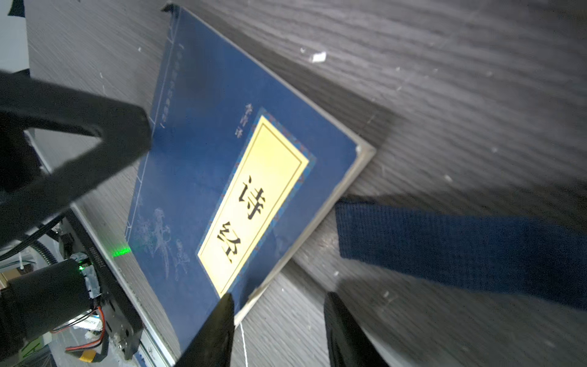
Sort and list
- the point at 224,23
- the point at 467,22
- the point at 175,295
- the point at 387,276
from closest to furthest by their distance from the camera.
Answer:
the point at 467,22 < the point at 387,276 < the point at 224,23 < the point at 175,295

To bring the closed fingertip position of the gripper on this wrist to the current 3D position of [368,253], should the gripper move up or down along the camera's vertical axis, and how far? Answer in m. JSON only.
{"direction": "up", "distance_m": 0.023}

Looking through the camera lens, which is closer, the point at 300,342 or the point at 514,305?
the point at 514,305

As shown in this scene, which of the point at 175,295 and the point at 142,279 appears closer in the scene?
the point at 175,295

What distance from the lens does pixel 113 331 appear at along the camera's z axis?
0.789ft

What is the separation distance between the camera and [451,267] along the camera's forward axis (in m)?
0.073

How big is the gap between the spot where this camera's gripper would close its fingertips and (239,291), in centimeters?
2.8

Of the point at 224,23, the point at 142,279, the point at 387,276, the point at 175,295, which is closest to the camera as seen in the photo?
the point at 387,276

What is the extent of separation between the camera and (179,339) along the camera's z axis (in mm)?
158

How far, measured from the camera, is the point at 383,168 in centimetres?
8.0

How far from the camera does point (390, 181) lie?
3.12 inches

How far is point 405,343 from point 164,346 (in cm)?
22.3

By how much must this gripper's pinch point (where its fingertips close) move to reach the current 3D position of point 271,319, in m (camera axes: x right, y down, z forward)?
(-0.006, 0.025, 0.028)

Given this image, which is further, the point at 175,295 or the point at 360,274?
the point at 175,295

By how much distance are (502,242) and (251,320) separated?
5.07 inches

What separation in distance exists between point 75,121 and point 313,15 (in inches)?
3.72

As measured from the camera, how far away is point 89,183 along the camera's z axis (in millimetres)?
71

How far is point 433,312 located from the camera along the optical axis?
78 millimetres

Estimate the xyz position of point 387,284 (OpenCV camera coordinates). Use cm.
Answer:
(4.4, 3.9, 8.6)

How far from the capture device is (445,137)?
0.225 feet

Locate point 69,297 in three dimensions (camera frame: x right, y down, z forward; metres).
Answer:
(-0.231, 0.114, 0.222)

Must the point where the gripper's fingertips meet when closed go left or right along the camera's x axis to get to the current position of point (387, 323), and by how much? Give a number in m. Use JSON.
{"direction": "right", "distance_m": 0.046}

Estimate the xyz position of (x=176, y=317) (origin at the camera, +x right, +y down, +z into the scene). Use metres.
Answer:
(-0.081, 0.095, 0.158)

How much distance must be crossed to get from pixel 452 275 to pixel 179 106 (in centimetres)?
14.8

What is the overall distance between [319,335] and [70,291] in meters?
0.279

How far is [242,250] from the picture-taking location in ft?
0.350

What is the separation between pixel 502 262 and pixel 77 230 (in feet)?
1.278
